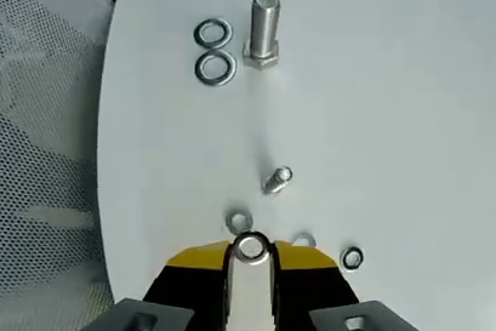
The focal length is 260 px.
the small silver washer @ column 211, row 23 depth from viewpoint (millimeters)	233
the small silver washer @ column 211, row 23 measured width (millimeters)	36
